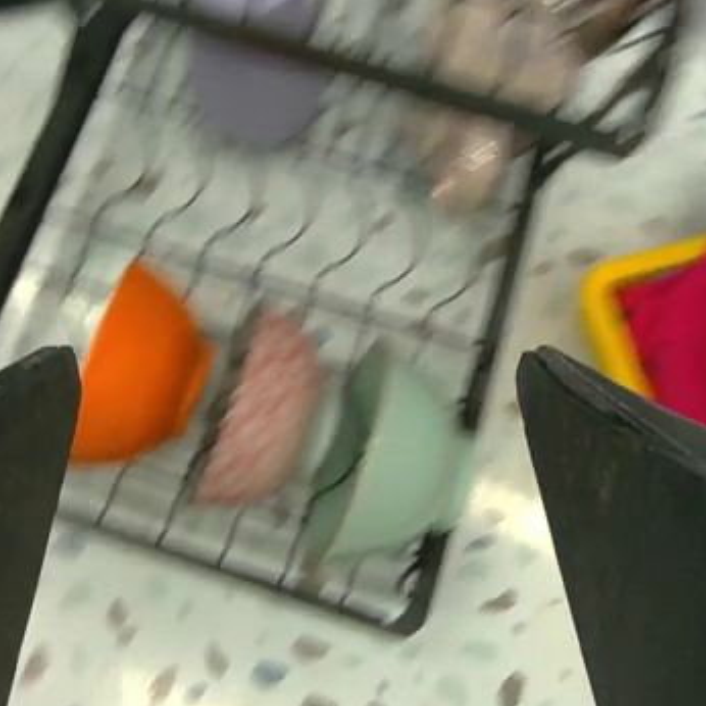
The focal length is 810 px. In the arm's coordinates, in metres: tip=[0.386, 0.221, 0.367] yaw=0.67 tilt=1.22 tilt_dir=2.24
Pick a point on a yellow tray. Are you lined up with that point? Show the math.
Yellow tray: at (600, 311)
Where the gripper would land if lowered straight down: (288, 485)
Error right in the picture ≈ 0.173 m
Error up in the picture ≈ 0.096 m
Picture right, in the arm's axes = (cos(yaw), sin(yaw)) = (cos(0.67), sin(0.67)) = (0.784, 0.621)
Picture up, in the arm's axes = (-sin(yaw), cos(yaw)) = (-0.621, 0.784)
Move = error right · picture right + error up · picture up = 0.173 · (0.784, 0.621) + 0.096 · (-0.621, 0.784) = (0.076, 0.183) m
Target = tip + move = (0.386, 0.221) + (0.076, 0.183) = (0.462, 0.404) m
Length of the move = √(0.076² + 0.183²) = 0.198 m
Lined up (within 0.02 m)? 0.198 ≥ 0.02, so no
